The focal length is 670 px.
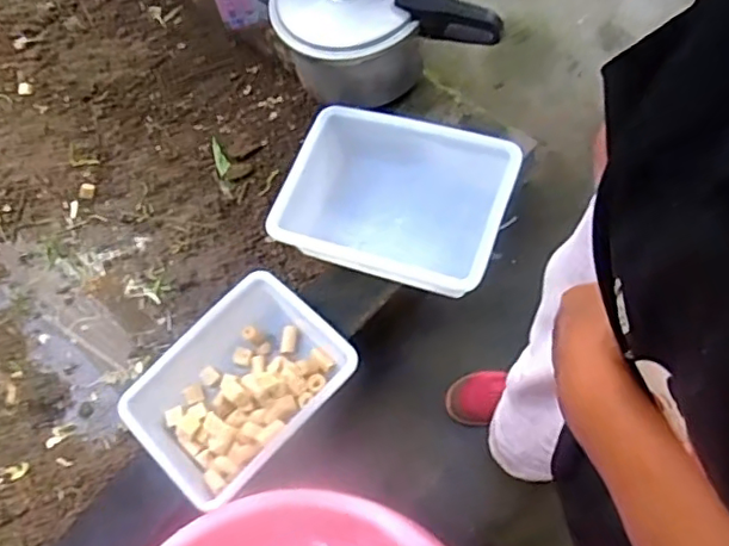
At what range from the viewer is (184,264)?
140.2 cm

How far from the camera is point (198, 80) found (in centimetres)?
162.2

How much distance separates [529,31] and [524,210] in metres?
0.475

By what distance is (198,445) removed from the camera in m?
1.060

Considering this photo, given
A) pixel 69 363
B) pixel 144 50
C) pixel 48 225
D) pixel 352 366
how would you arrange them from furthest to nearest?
pixel 144 50, pixel 48 225, pixel 69 363, pixel 352 366

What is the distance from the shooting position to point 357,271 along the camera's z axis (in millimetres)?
1194

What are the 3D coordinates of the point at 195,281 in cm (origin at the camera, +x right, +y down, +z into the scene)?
(-35.0, 1.9, 138.2)

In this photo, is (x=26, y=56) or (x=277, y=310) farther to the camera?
(x=26, y=56)

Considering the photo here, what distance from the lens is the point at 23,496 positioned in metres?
1.240

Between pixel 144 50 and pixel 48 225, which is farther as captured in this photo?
pixel 144 50

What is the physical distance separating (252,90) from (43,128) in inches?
20.74

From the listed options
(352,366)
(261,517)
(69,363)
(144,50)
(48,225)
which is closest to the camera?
(261,517)

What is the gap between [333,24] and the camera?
1166 millimetres

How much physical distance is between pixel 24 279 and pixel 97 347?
0.259 meters

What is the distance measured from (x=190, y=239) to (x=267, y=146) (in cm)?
27.2

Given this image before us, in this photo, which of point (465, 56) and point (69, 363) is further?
point (465, 56)

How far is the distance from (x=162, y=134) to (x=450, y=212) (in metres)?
0.736

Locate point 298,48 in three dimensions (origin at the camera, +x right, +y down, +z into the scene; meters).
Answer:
(-0.117, -0.399, 1.195)

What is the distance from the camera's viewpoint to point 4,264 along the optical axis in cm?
147.8

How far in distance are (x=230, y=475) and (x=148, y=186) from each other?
750mm

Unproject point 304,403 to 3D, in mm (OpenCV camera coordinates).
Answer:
(-92, 201, 1034)

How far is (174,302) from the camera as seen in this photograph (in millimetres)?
1371

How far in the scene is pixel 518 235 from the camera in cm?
133.5
